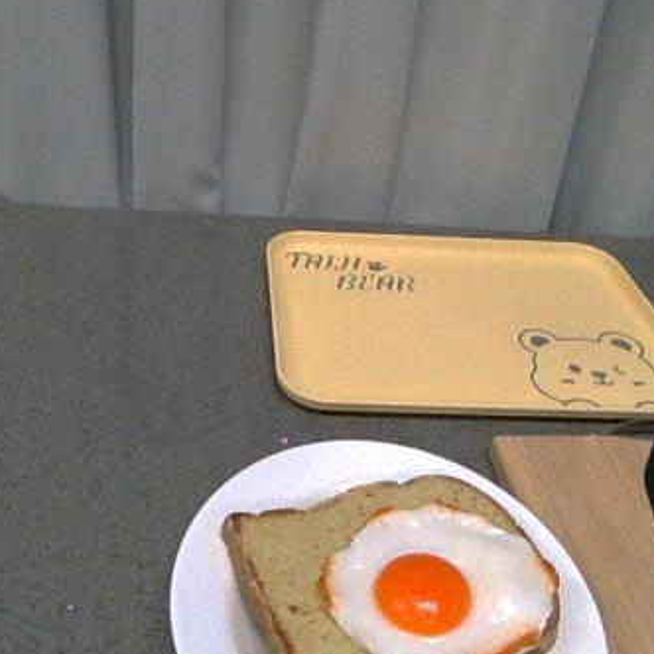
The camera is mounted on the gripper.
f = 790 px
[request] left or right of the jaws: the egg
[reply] right
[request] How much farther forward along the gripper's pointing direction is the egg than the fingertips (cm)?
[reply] 15 cm
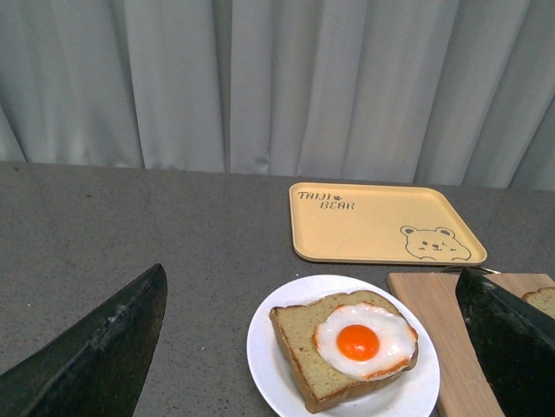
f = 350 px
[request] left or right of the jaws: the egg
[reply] right
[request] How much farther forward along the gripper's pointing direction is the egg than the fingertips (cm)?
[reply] 15 cm
